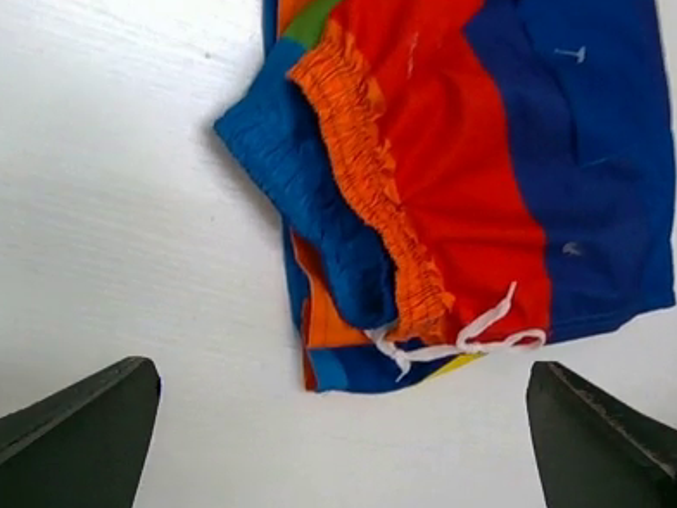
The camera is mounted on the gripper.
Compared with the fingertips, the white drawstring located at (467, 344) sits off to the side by 63mm right.
